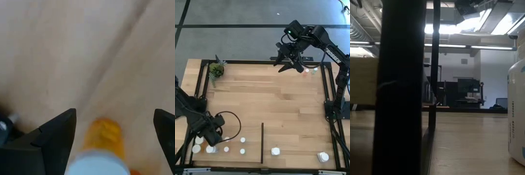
Query: My fingers need to get to the orange medicine bottle at pixel (x=102, y=135). Left or right, up or down, forward or back, by how much each? Roughly is fine.
Result: Head 1 centimetre to the left, 3 centimetres down and 2 centimetres forward.
